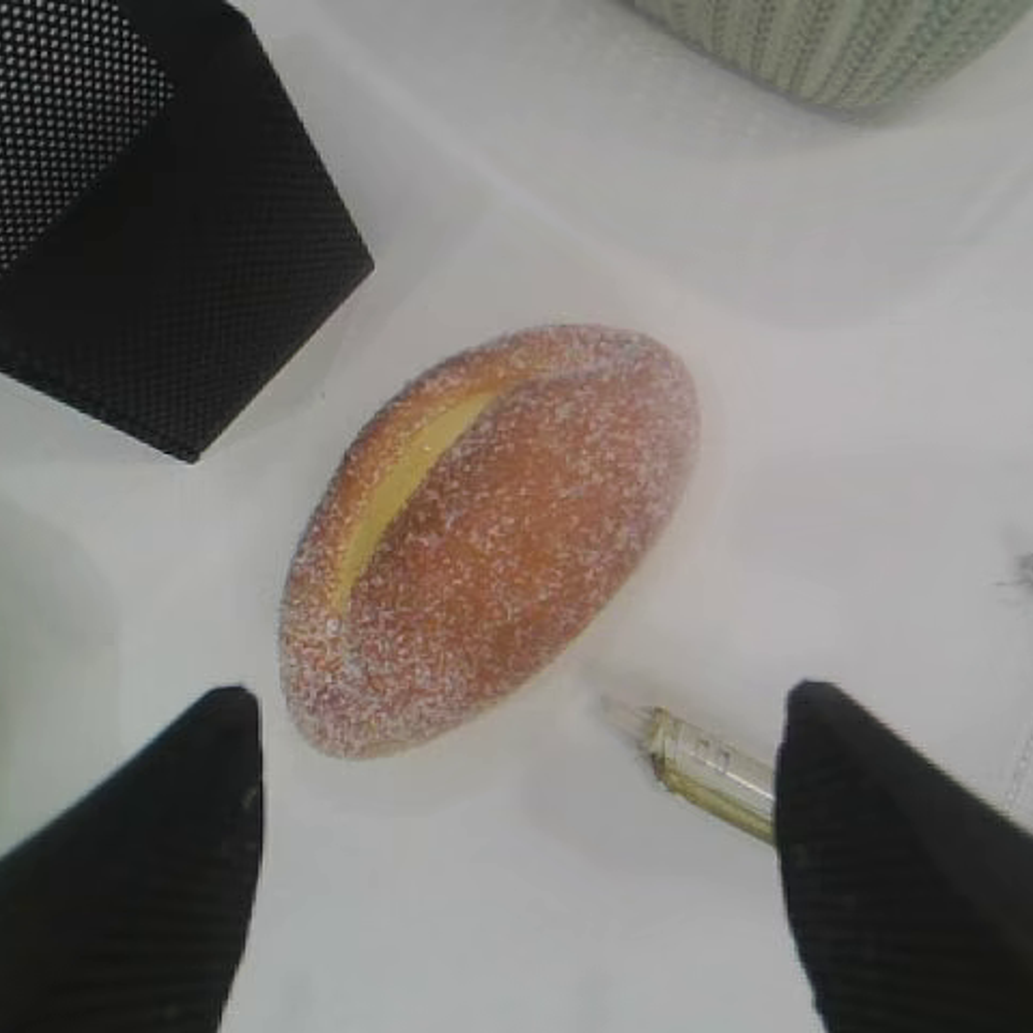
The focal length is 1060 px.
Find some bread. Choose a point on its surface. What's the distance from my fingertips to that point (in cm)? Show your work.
Where the fingertips would meet: at (519, 761), depth: about 12.0 cm
Bread: at (504, 493), depth: about 19.9 cm
Forward = object depth - fingertip depth = 19.9 - 12.0 = 7.9 cm
Right of the fingertips: about -0.1 cm
Down from the fingertips: about -3.0 cm
Straight-line distance = sqrt(forward^2 + right^2 + down^2) = sqrt(7.9^2 + (-0.1)^2 + (-3.0)^2) = 8.5 cm
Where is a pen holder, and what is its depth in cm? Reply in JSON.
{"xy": [844, 54], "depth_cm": 23.8}
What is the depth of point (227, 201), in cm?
19.9
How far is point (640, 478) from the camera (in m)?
0.21
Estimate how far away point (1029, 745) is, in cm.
24.3
